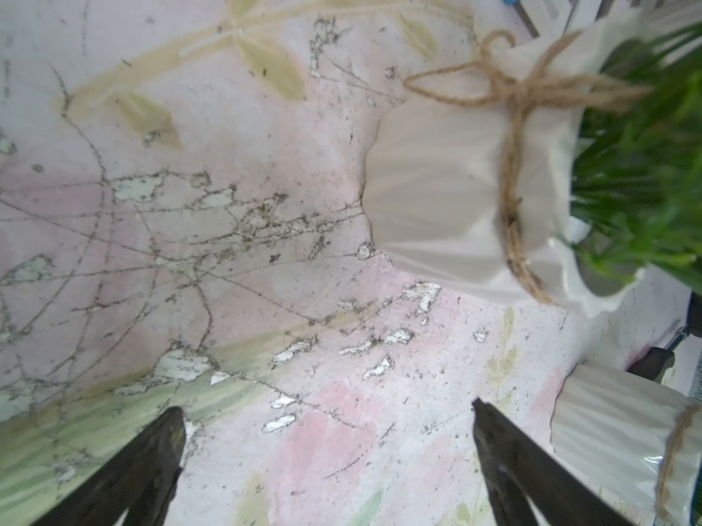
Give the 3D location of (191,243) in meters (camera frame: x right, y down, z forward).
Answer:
(-0.059, -0.007, 0.104)

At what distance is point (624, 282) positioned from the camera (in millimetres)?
104

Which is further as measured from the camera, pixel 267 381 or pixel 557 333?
pixel 557 333

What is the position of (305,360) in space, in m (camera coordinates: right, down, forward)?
(-0.022, 0.042, 0.136)

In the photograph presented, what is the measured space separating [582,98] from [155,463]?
13.6 centimetres

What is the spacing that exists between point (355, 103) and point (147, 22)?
7.9 cm

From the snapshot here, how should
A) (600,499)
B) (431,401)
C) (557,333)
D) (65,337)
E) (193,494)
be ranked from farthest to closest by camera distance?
(557,333) > (431,401) > (193,494) > (65,337) > (600,499)

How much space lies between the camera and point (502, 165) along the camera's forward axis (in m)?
0.086

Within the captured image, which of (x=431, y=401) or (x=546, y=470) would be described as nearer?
(x=546, y=470)

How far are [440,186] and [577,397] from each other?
262 mm

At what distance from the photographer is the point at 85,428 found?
9.5 centimetres

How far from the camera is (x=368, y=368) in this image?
156mm

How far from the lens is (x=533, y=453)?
0.254 ft

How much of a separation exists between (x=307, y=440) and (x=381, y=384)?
0.151 feet

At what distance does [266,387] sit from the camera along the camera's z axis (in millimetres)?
128

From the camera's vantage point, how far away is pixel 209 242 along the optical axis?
107mm

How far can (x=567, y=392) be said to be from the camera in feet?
0.884

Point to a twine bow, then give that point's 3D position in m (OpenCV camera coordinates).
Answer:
(511, 150), at (0.043, -0.029, 0.084)
